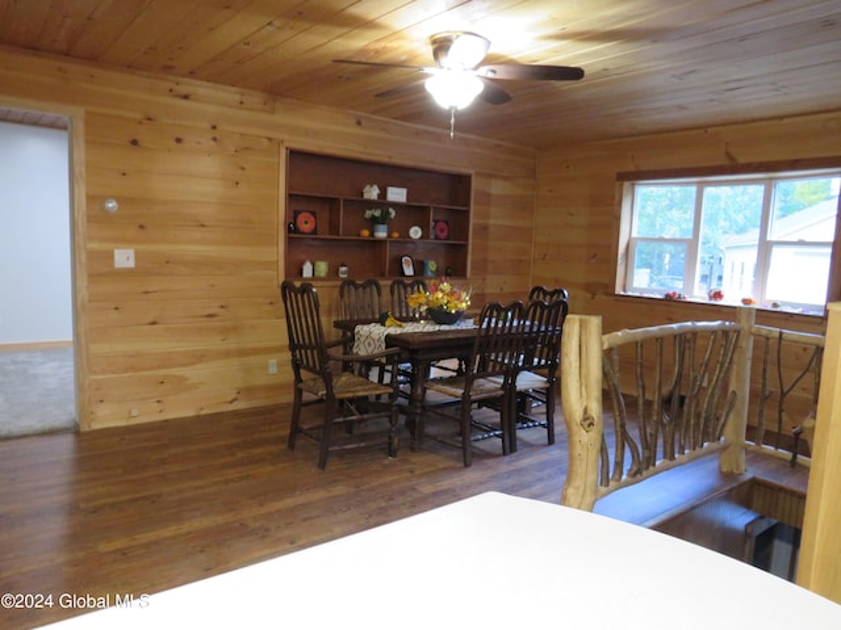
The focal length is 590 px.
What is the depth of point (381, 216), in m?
5.098
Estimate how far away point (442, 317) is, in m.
4.047
